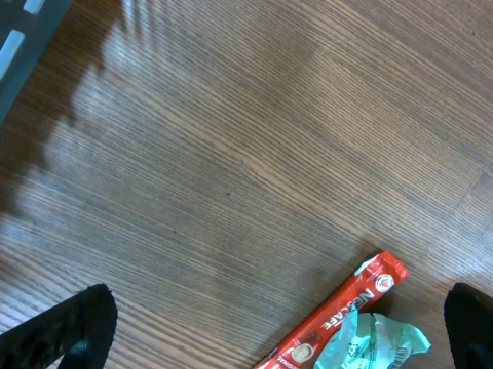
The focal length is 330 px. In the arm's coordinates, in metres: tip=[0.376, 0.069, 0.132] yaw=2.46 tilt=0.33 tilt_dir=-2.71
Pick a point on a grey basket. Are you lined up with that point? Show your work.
Grey basket: pixel (4, 29)
Spot straight below the gripper: (250, 199)
Error right in the picture ≈ -0.109 m
Error up in the picture ≈ 0.090 m
Picture right, in the arm's axes = (cos(yaw), sin(yaw)) = (cos(2.46), sin(2.46)) = (-0.777, 0.630)
Picture up, in the arm's axes = (-sin(yaw), cos(yaw)) = (-0.630, -0.777)
Move = error right * picture right + error up * picture up = -0.109 * (-0.777, 0.630) + 0.090 * (-0.630, -0.777) = (0.028, -0.139) m
Target = tip + move = (0.376, 0.069) + (0.028, -0.139) = (0.404, -0.070) m
Length of the move = sqrt(0.028^2 + (-0.139)^2) = 0.142 m
Lined up (within 0.02 m)? 0.142 >= 0.02, so no
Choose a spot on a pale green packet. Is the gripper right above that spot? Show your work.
Pale green packet: pixel (374, 342)
Spot straight below the gripper: (250, 199)
Error right in the picture ≈ 0.081 m
Error up in the picture ≈ -0.093 m
Picture right, in the arm's axes = (cos(yaw), sin(yaw)) = (cos(2.46), sin(2.46)) = (-0.777, 0.630)
Picture up, in the arm's axes = (-sin(yaw), cos(yaw)) = (-0.630, -0.777)
Move = error right * picture right + error up * picture up = 0.081 * (-0.777, 0.630) + (-0.093) * (-0.630, -0.777) = (-0.004, 0.123) m
Target = tip + move = (0.376, 0.069) + (-0.004, 0.123) = (0.372, 0.192) m
Length of the move = sqrt((-0.004)^2 + 0.123^2) = 0.123 m
Lined up (within 0.02 m)? 0.123 >= 0.02, so no
